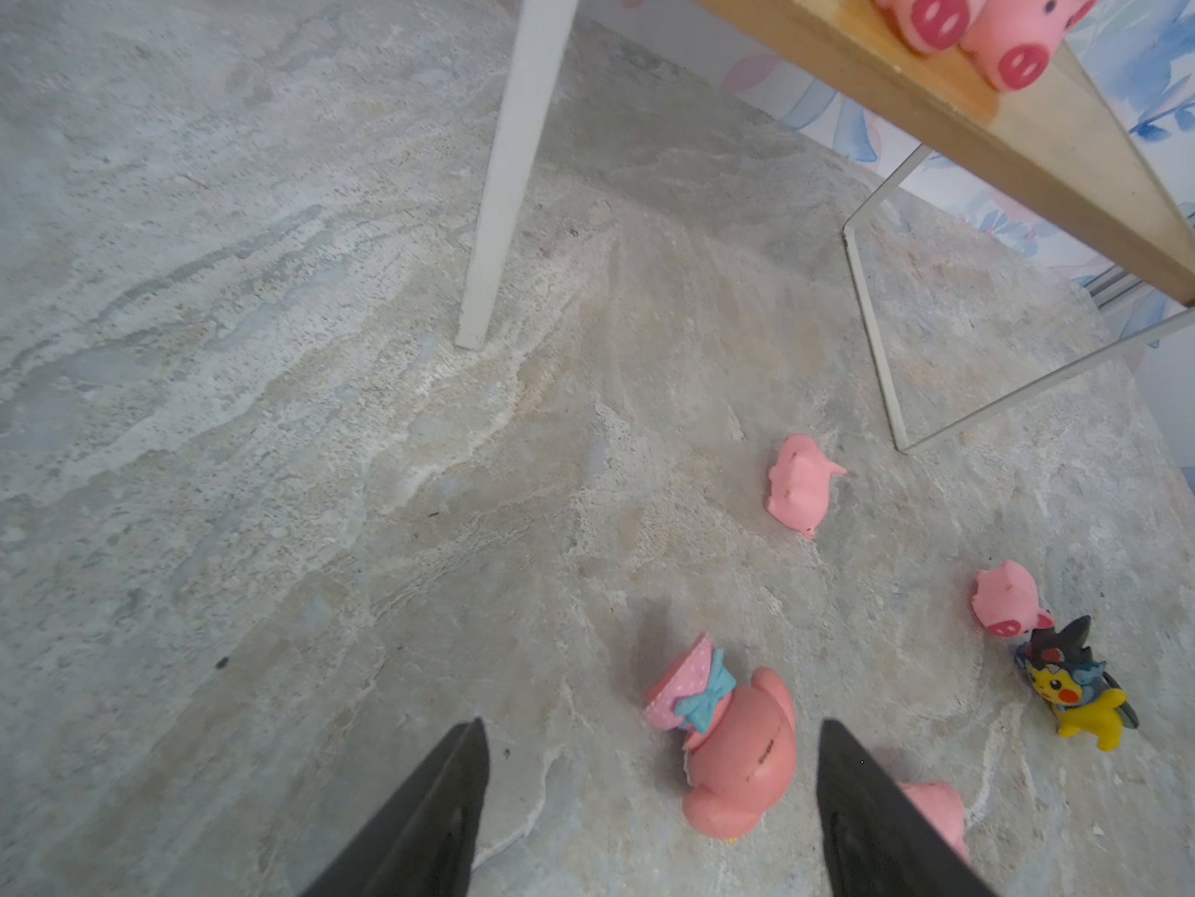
Which way, right or left in the image, would the toy located at [737, 720] be shoved if the pig located at [1011, 614] were pushed straight into it?
Answer: Left.
Which fits the blank to make this true, farther from or closer to: 'the toy located at [737, 720] is ___ the camera than the pig located at [1011, 614]'?
Answer: Closer to.
Suppose someone exchanges the positions of the toy located at [737, 720] and the pig located at [1011, 614]; where would the toy located at [737, 720] sit relative to the pig located at [1011, 614] in the photo, right or left?
Answer: Right.
